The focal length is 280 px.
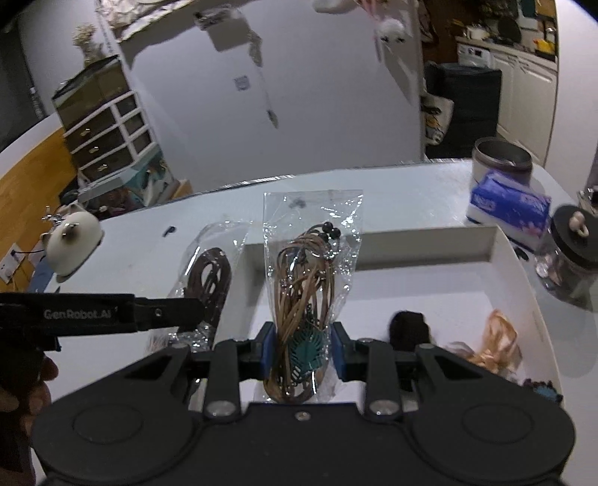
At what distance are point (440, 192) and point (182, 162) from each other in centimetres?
115.6

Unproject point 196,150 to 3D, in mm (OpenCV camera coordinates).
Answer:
(-492, -496, 1122)

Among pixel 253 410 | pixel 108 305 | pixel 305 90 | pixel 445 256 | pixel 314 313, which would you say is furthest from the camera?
pixel 305 90

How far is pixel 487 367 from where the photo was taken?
18.9 centimetres

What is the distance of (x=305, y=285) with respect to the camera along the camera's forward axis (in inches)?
5.57

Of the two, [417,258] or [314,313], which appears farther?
[417,258]

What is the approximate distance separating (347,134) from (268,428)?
3.738 ft

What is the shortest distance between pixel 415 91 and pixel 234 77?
2.313 ft

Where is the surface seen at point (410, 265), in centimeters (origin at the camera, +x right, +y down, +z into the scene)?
(12.8, 0.7, 32.4)

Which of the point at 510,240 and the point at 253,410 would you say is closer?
the point at 253,410

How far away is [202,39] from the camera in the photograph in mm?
752

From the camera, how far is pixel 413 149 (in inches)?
41.71

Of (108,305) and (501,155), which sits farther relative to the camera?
(501,155)

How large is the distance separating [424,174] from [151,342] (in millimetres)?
516

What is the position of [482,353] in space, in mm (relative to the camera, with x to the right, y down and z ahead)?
(158, 84, 200)

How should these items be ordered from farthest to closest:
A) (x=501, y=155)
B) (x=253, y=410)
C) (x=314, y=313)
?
(x=501, y=155) > (x=314, y=313) > (x=253, y=410)

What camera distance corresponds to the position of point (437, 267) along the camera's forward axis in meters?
0.312

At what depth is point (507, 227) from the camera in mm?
304

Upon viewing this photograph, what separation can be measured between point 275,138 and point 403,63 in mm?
601

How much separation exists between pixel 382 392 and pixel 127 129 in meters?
1.217

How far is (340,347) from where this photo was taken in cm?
10.5

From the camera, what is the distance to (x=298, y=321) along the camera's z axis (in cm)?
13.5

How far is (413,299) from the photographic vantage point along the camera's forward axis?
0.292 m
